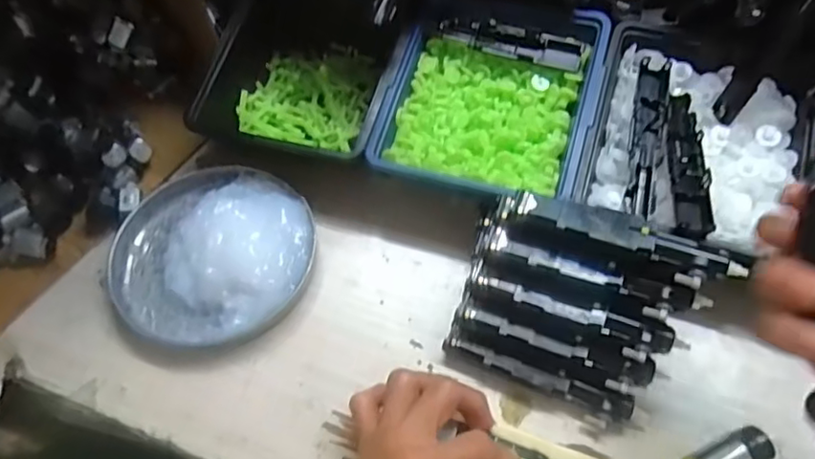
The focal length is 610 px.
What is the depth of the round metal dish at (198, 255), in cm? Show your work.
Edges: (108, 252), (315, 252)
Physical span ≈ 14.9 cm
Span in the image = 315 − 108 = 207 px
Distance from the camera = focal length × physical span / span in the image = 610 × 14.9 / 207 = 43.9 cm
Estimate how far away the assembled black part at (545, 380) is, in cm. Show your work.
Edges: (444, 347), (632, 411)
Physical span ≈ 12.6 cm
Span in the image = √((632 − 444)² + (411 − 347)²) = 199 px
Distance from the camera = focal length × physical span / span in the image = 610 × 12.6 / 199 = 38.6 cm
